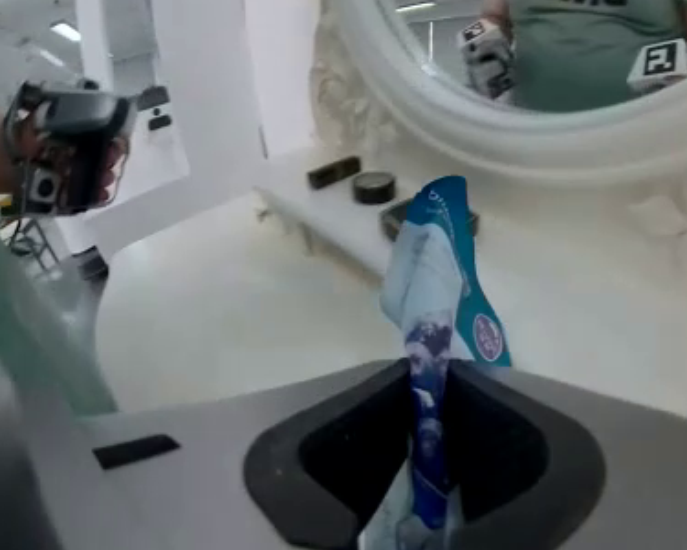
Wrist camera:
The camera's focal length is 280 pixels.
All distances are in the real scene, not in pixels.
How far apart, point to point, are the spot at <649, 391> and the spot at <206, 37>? about 107.6 centimetres
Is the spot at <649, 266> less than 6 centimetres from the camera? nope
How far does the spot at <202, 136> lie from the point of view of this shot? about 78.2 centimetres
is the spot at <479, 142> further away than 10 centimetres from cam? yep
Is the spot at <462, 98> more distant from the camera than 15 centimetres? yep
